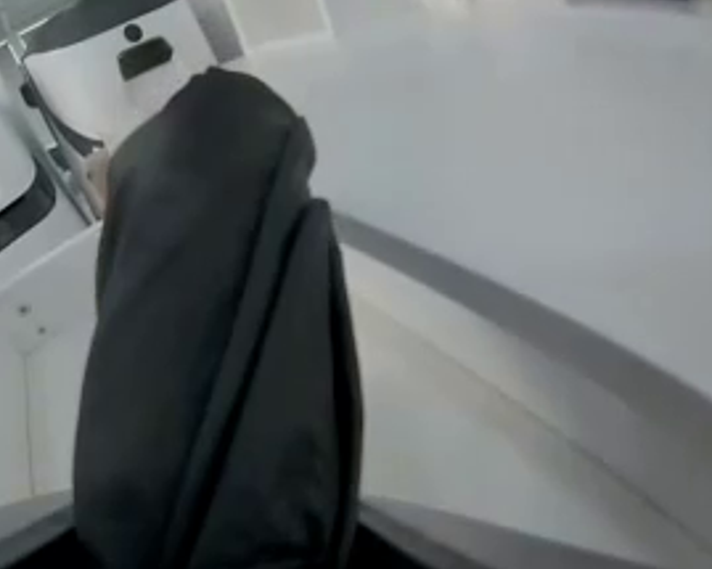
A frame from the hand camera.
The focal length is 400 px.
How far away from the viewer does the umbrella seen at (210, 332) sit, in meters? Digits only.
0.075
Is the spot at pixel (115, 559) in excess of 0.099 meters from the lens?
Nope
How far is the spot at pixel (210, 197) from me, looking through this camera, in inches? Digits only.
3.2
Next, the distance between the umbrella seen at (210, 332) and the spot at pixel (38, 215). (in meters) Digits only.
1.219
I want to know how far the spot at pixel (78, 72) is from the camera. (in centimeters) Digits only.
83.1
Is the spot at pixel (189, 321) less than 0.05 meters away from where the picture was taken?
Nope
